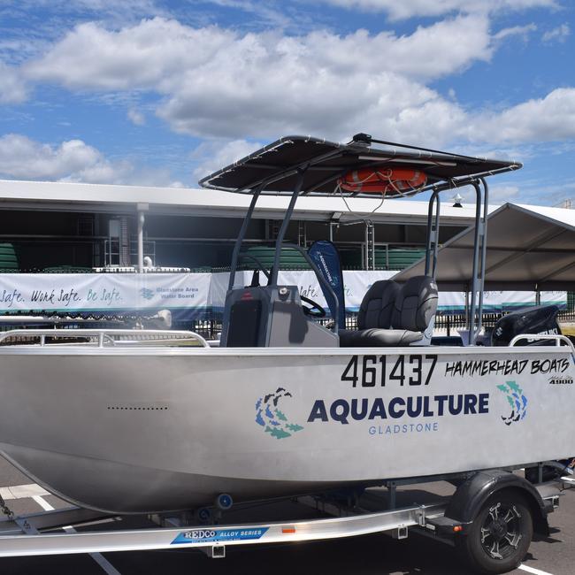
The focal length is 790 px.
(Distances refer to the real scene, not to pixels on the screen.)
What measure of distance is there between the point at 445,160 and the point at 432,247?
4.90ft

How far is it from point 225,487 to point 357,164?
257 cm

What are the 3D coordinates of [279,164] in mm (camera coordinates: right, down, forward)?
(-55, -896, 5758)

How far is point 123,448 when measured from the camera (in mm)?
4227

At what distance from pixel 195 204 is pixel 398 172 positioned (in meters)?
25.2

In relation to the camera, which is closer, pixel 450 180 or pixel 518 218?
pixel 450 180

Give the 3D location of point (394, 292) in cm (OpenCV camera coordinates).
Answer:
(89, 4, 654)

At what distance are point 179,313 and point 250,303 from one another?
17.6 m

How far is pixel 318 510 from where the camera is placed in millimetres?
5660

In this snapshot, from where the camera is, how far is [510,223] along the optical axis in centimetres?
949

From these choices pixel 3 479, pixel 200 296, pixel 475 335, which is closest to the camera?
pixel 475 335

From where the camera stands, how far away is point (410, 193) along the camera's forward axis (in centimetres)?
657

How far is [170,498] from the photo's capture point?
4438 mm

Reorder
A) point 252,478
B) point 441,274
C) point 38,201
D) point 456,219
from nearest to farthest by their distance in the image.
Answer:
point 252,478 → point 441,274 → point 38,201 → point 456,219

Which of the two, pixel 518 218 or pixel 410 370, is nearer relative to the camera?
pixel 410 370

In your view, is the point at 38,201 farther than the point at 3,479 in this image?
Yes

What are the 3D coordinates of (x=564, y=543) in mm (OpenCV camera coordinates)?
(2000, 1847, 5719)

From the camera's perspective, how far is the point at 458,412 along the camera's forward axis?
493cm

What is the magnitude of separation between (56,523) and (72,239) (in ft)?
105

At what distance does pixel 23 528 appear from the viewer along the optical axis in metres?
4.63

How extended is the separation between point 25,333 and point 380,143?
100 inches

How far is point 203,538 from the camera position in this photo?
434cm

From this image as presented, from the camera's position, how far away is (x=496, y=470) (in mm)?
5121
